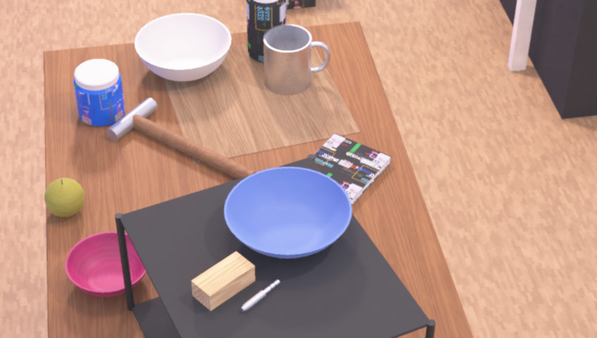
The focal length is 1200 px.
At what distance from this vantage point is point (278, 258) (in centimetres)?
165.5

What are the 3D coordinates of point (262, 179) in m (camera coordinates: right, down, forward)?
(-0.052, 0.016, 1.723)

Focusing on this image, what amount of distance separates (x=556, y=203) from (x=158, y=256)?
1812 mm

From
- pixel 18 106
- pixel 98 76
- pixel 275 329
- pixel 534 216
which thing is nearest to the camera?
pixel 275 329

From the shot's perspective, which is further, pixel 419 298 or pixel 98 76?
pixel 98 76

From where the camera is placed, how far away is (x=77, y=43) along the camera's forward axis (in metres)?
3.783

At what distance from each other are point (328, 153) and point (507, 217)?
1209 mm

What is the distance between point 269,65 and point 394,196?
367 millimetres

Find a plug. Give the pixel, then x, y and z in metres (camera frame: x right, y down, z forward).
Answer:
(258,296), at (-0.053, 0.169, 1.589)

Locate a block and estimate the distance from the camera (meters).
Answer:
(223, 280), 1.583 meters

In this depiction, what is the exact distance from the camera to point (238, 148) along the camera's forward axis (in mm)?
2130

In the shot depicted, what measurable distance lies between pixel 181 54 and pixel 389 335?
964mm

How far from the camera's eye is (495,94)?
141.33 inches

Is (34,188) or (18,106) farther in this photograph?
(18,106)

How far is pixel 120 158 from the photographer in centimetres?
211.3

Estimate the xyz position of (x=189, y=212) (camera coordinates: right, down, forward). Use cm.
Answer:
(-15.6, 6.2, 172.3)

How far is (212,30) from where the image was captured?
232.9 cm

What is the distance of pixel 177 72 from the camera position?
7.243 ft

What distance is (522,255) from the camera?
3.087 m
